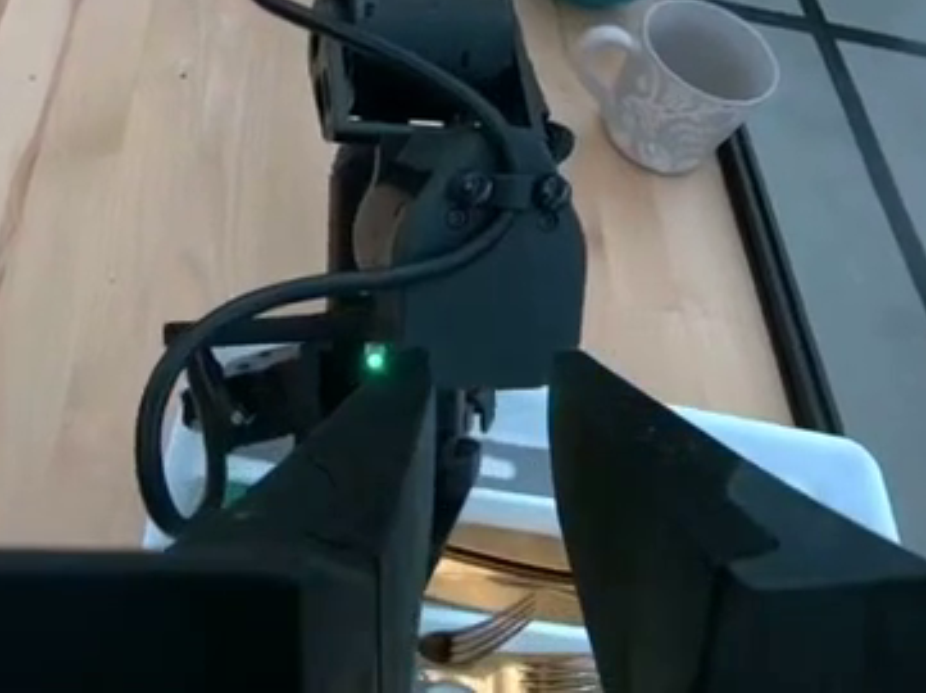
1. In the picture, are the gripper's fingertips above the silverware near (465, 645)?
yes
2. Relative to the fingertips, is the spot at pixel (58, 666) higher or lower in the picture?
lower
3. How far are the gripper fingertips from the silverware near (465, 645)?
about 33.4 cm
